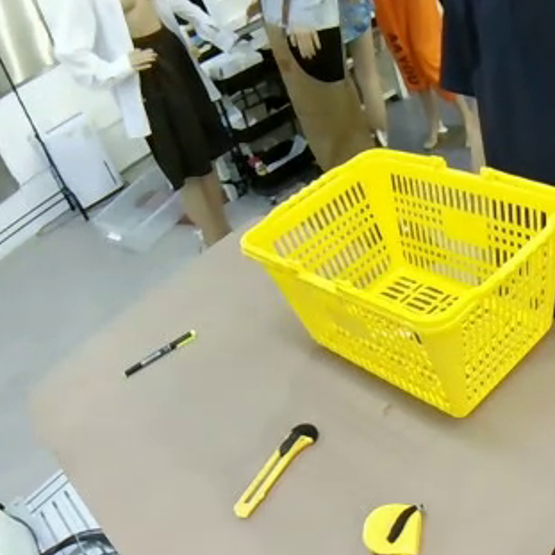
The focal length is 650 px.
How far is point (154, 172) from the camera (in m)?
3.728
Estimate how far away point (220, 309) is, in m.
1.046
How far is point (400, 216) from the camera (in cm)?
91.6
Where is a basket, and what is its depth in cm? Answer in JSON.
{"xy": [416, 266], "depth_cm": 95.6}
